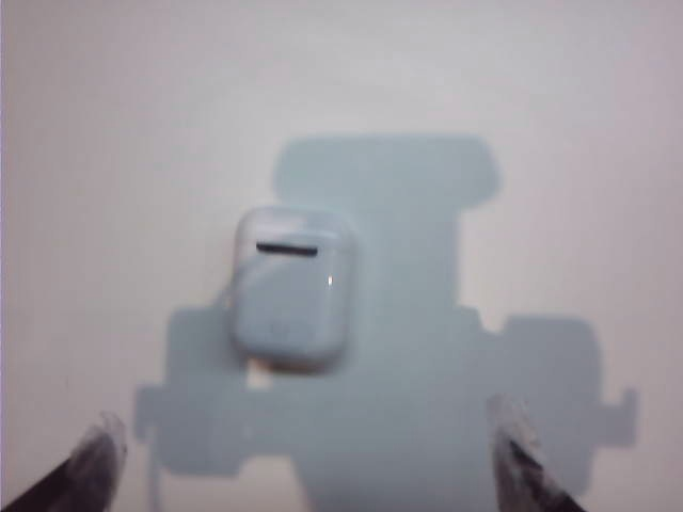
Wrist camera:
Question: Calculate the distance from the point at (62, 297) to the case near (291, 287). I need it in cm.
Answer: 10.2 cm

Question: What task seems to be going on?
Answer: Picking up a small white case

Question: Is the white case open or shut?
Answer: Shut

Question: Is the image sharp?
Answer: No, the image is blurry and a large shadow falls across the surface.

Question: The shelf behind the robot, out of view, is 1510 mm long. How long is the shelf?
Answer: 1510 mm

